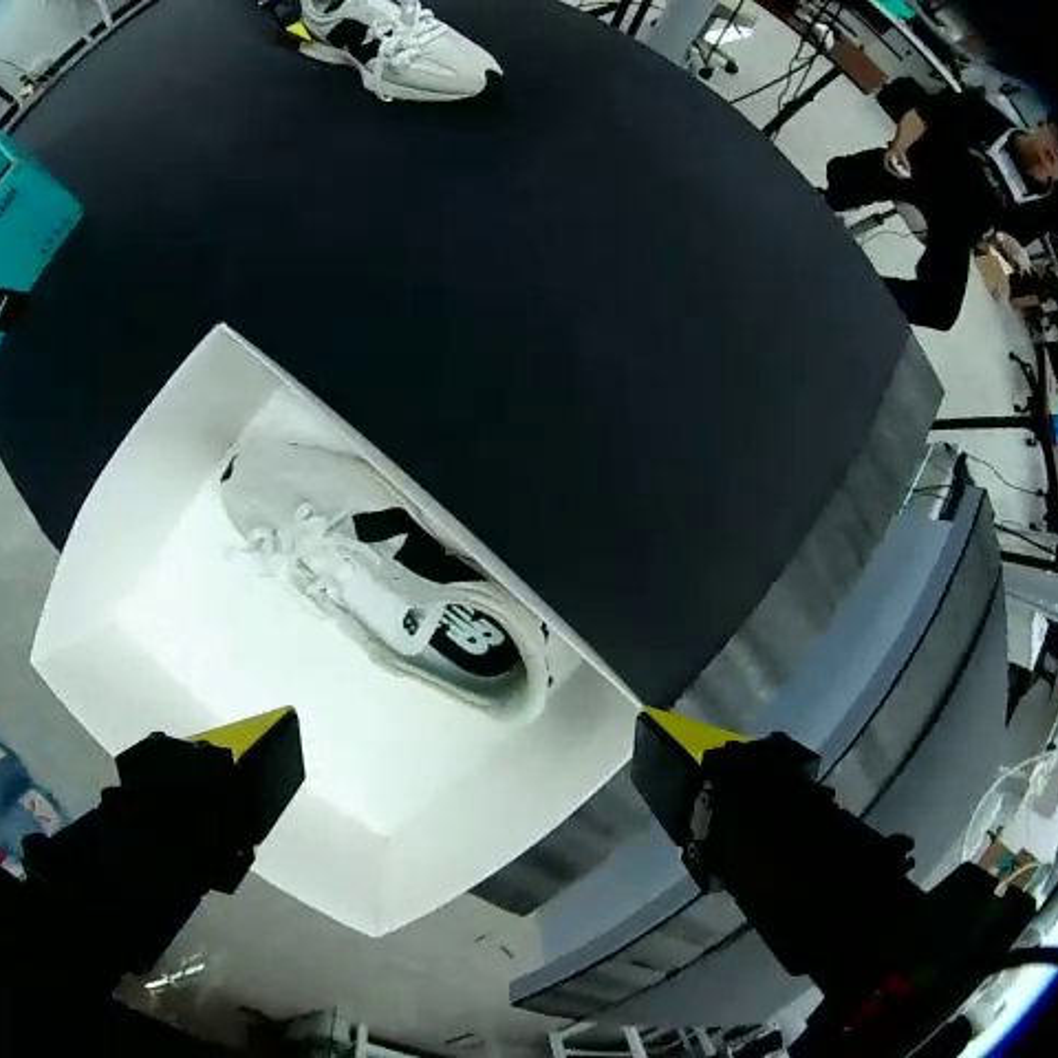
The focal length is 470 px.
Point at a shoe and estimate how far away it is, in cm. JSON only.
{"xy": [314, 512], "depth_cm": 30.7}
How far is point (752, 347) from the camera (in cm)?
38.9
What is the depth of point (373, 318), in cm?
36.4
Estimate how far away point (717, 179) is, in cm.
36.1
